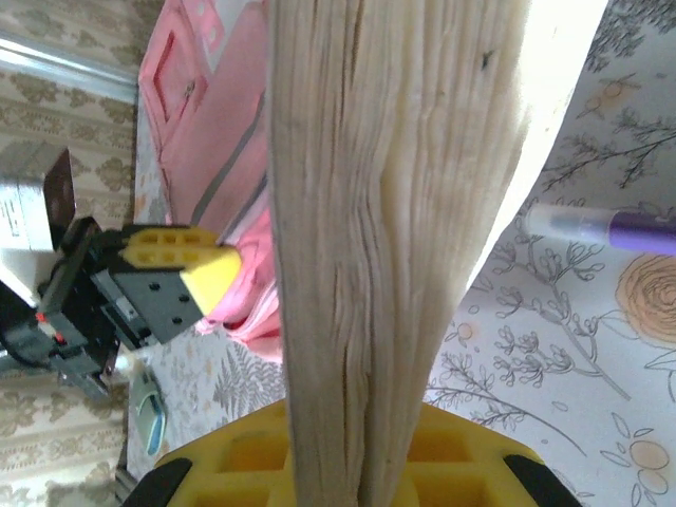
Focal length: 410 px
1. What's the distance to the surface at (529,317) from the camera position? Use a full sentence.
From the viewpoint of this photo, the surface at (529,317) is 20.5cm away.
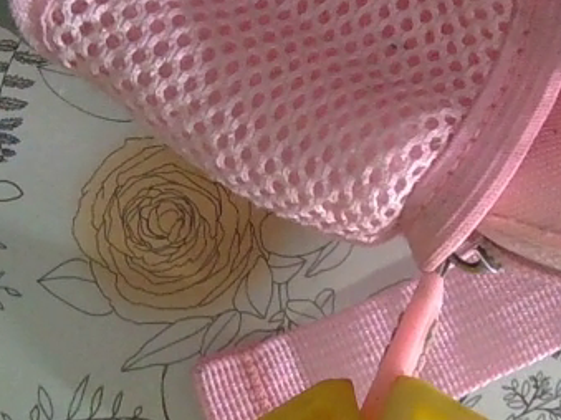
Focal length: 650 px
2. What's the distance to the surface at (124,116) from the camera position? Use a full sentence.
From the viewpoint of this photo, the surface at (124,116) is 14.4cm away.
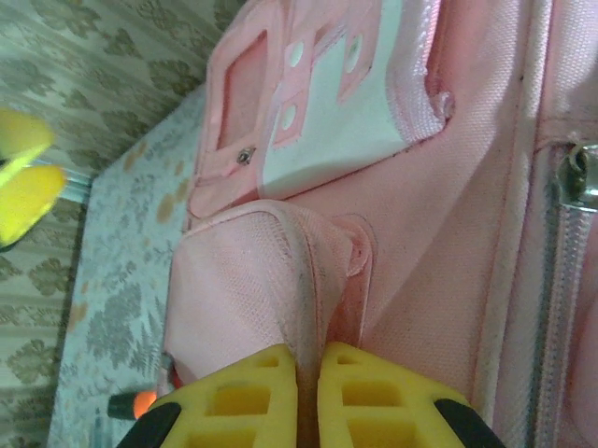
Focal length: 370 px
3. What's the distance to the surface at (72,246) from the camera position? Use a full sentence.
From the viewpoint of this photo, the surface at (72,246) is 68.7cm away.
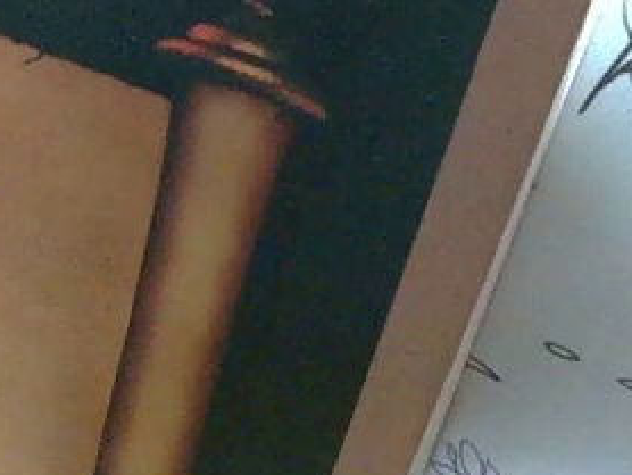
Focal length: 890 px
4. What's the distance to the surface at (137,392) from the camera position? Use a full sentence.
From the viewpoint of this photo, the surface at (137,392) is 10.5cm away.
